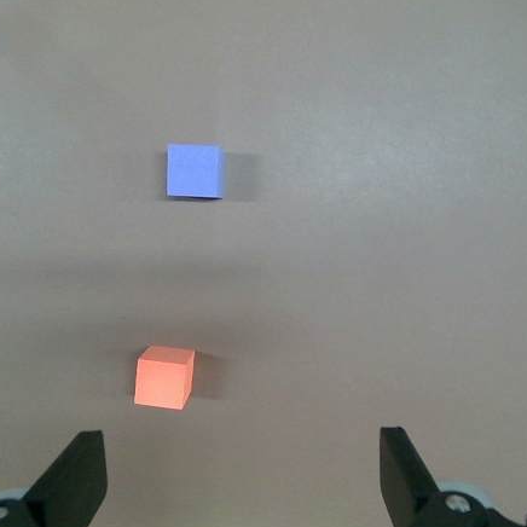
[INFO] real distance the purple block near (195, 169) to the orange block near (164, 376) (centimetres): 25.7
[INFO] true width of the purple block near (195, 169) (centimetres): 6.6
